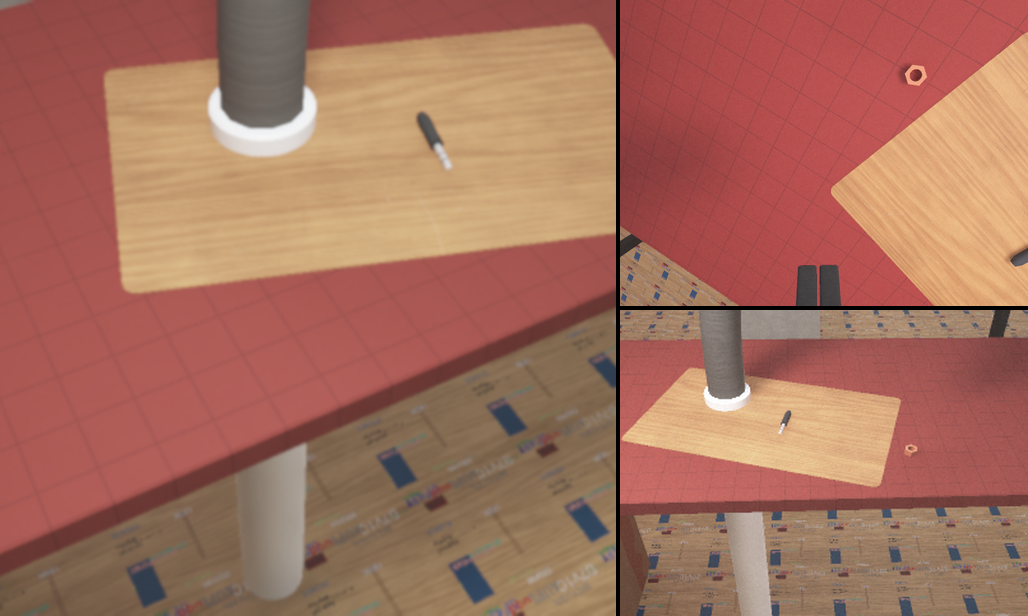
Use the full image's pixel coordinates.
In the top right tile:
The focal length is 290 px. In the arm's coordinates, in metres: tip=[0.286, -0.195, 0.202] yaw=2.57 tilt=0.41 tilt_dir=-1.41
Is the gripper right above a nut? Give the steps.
Nut: pixel (920, 80)
Where the gripper would land: (873, 132)
Error right in the picture ≈ 0.046 m
Error up in the picture ≈ 0.060 m
Picture right, in the arm's axes = (cos(yaw), sin(yaw)) = (cos(2.57), sin(2.57)) = (-0.841, 0.541)
Picture up, in the arm's axes = (-sin(yaw), cos(yaw)) = (-0.541, -0.841)
Move = error right · picture right + error up · picture up = 0.046 · (-0.841, 0.541) + 0.060 · (-0.541, -0.841) = (-0.071, -0.026) m
Goal = tip + move = (0.286, -0.195) + (-0.071, -0.026) = (0.215, -0.221) m
Length of the move = √((-0.071)² + (-0.026)²) = 0.076 m
Lined up (within 0.02 m)? 0.076 ≥ 0.02, so no
